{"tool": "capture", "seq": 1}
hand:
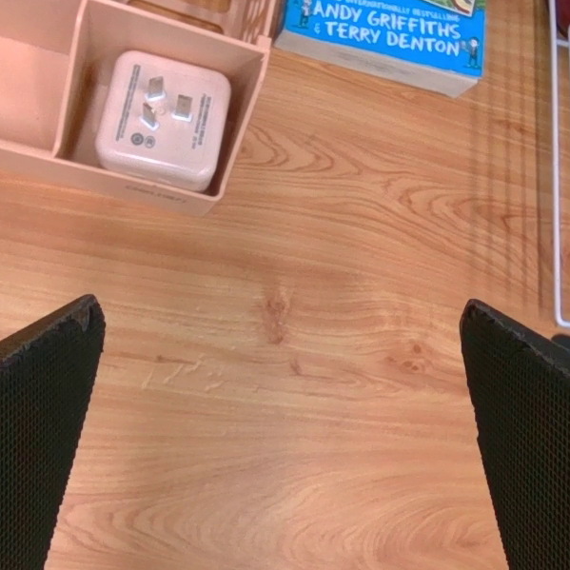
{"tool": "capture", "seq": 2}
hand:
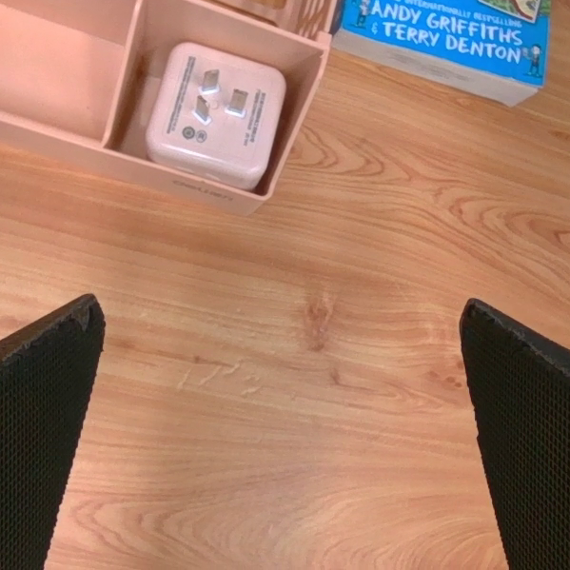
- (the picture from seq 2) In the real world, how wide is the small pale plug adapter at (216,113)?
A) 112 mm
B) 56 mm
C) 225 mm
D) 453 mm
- B
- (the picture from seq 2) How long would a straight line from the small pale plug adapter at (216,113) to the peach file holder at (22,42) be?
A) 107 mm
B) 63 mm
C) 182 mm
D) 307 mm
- A
